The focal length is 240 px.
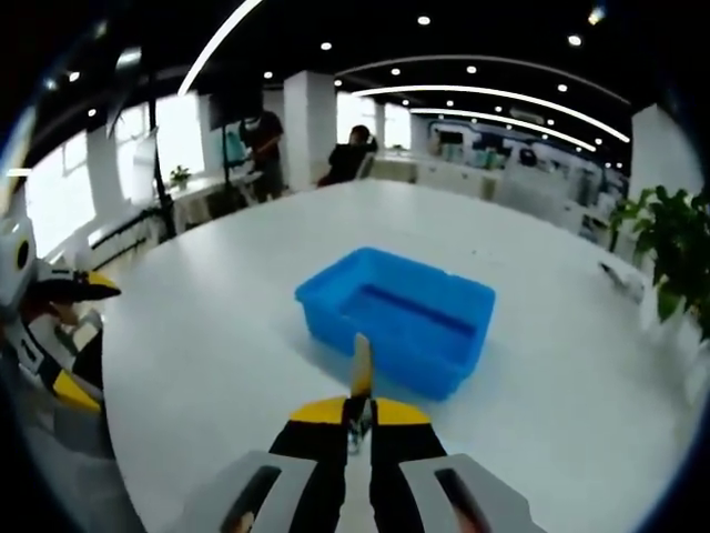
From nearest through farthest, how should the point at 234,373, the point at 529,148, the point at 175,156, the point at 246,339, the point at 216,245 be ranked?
the point at 234,373 < the point at 246,339 < the point at 216,245 < the point at 175,156 < the point at 529,148

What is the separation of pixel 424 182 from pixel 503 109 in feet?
12.063

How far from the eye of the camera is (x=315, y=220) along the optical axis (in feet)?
1.815

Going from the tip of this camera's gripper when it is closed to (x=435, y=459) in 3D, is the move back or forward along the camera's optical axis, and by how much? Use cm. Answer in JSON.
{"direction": "back", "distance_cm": 7.2}

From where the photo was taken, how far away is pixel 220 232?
52.5cm

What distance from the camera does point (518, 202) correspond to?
1.128 metres

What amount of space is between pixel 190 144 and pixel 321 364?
14.298 feet

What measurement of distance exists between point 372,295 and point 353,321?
0.108 metres

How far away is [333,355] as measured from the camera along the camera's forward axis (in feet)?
0.721

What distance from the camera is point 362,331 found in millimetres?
187

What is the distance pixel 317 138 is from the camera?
3302 millimetres

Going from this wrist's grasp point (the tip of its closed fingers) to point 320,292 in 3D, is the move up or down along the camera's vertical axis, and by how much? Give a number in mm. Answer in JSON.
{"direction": "up", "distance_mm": 51}

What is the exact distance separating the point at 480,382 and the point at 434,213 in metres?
0.515

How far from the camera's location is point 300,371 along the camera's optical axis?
0.203 m

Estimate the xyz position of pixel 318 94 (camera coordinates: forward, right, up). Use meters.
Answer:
(2.871, -0.632, 3.009)

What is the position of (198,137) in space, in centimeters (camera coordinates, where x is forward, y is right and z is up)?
(269.0, -267.4, 242.1)

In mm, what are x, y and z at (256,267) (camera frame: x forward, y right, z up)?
(368, -169, 25)

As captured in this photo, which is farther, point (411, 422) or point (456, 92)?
point (456, 92)

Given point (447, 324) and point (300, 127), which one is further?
point (300, 127)

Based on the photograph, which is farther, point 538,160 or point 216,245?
point 538,160

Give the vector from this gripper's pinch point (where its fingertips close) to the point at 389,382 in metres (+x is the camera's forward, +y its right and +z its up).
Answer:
(0.068, 0.024, -0.027)

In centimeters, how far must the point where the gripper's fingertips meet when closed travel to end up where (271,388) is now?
10.7

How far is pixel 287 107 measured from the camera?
3013mm

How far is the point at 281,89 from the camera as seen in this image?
124.49 inches

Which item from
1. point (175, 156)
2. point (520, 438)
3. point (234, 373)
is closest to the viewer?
point (520, 438)

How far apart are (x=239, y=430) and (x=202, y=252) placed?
415mm

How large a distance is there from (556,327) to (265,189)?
2631 mm
